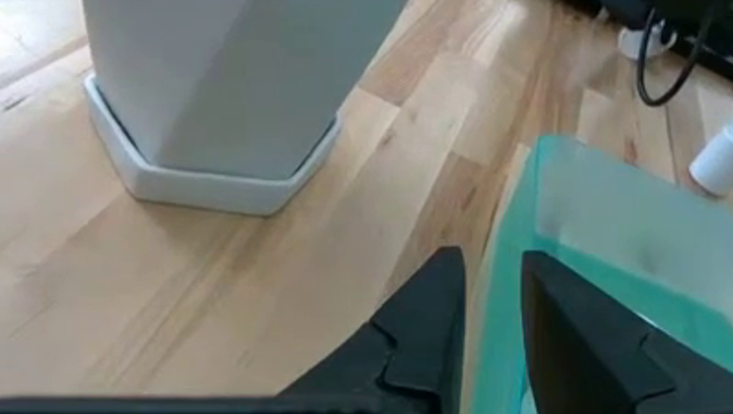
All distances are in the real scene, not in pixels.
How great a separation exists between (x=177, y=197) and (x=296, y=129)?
68 millimetres

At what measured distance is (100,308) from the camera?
10.27 inches

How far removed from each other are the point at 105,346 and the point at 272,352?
0.064 m

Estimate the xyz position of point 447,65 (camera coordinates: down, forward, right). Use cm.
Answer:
(-11.8, 48.6, 6.8)

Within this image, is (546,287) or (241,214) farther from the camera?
(241,214)

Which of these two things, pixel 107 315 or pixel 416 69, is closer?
pixel 107 315

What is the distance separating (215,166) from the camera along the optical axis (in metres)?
0.293

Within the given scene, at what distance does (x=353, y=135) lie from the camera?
0.387m

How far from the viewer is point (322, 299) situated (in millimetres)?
293

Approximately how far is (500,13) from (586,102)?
0.143 m

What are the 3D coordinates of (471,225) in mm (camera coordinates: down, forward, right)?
(11, 359, 64)

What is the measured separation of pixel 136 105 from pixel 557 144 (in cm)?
21.8

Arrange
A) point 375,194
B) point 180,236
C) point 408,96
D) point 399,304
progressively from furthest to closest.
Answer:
point 408,96
point 375,194
point 180,236
point 399,304

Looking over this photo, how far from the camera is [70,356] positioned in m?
0.245

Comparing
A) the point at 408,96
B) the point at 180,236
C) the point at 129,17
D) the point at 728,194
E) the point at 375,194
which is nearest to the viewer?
the point at 129,17

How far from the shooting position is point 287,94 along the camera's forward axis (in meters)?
0.263

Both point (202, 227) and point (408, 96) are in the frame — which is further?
point (408, 96)

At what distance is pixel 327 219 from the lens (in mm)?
329

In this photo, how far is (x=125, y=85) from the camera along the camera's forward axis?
278mm

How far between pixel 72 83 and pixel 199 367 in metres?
0.187

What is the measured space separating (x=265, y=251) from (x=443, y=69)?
250mm

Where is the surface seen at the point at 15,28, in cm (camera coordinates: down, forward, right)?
(-10.3, 36.5, -20.0)

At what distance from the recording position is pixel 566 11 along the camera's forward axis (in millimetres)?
657
